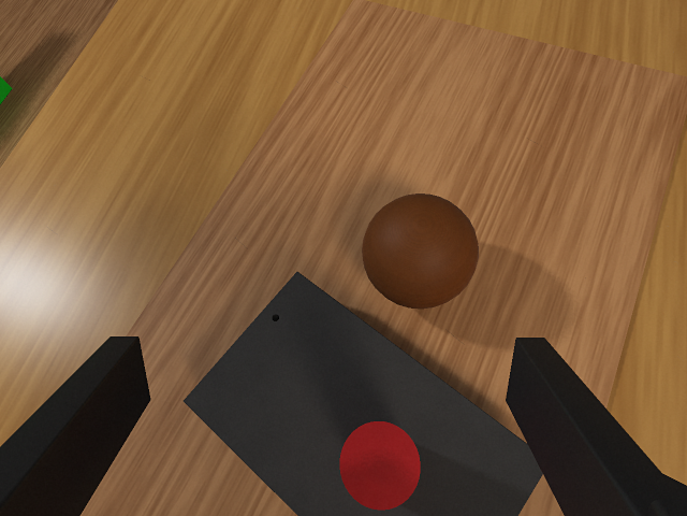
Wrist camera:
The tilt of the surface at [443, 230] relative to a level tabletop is 22°.
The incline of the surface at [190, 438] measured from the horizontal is 0°.
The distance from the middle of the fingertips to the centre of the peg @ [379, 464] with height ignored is 2.7 cm.
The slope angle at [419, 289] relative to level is 63°.
